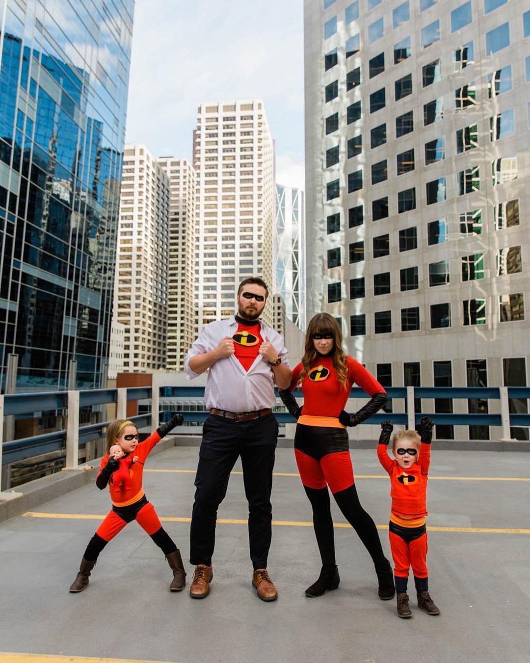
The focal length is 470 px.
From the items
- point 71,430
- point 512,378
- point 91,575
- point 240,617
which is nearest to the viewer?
point 240,617

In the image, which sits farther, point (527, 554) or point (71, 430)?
point (71, 430)

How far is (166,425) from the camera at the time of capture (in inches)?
130

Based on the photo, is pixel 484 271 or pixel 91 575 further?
pixel 484 271

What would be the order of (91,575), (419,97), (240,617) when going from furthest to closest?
(419,97), (91,575), (240,617)

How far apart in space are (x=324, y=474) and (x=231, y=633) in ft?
3.57

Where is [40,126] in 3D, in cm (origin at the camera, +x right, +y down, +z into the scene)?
(-1406, -1286, 2975)

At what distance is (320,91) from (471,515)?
48.6 m

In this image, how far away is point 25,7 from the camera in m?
27.8

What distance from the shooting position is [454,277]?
35062 mm

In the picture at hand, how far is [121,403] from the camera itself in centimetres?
775

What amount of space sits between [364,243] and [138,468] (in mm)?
40315

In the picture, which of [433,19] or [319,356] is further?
[433,19]

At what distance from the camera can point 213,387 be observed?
337 centimetres

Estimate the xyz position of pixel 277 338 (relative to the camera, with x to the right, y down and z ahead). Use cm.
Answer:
(9, 5, 373)

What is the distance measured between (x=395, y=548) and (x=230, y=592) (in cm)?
108

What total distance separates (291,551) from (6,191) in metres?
28.6

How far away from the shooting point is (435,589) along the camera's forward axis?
3053mm

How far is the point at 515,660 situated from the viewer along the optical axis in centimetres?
224

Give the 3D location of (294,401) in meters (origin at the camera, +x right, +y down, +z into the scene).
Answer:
(0.23, 0.55, 3.73)

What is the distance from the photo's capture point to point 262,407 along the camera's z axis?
3322 millimetres

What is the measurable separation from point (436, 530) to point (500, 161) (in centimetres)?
3511

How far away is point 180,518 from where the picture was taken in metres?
4.66
